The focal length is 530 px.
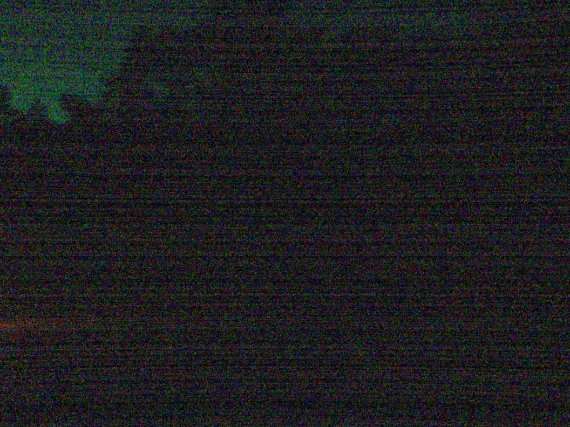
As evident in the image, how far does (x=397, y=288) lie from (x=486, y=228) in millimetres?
3091

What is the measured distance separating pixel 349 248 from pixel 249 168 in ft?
67.8

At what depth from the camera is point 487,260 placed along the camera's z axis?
14632 mm

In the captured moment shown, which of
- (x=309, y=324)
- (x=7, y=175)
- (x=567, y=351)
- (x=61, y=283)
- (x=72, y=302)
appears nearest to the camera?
(x=567, y=351)

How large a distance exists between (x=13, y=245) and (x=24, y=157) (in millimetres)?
39476

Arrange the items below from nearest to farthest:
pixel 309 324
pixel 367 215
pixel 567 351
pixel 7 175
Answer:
1. pixel 567 351
2. pixel 309 324
3. pixel 367 215
4. pixel 7 175

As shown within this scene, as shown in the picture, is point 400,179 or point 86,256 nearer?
point 400,179

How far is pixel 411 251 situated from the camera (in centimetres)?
1587

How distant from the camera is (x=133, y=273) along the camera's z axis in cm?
2094

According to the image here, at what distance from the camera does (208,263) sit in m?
19.1

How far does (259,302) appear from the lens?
15783 millimetres

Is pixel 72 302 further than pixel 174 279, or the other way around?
pixel 174 279

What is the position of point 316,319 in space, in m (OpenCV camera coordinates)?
(0.80, 2.58, 13.19)

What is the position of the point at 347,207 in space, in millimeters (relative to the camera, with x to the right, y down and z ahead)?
(2301, -190, 19674)

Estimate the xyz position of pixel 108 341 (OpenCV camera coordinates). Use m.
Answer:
(-3.50, 2.44, 10.30)

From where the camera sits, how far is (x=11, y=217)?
33.5m

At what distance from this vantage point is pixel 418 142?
2250 centimetres

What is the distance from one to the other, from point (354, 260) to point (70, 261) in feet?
47.0

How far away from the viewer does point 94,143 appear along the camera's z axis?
5857cm

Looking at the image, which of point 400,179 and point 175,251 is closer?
point 400,179

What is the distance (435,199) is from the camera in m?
18.6

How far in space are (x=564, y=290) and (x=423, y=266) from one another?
3.51m

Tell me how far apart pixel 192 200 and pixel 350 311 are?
15.6 meters
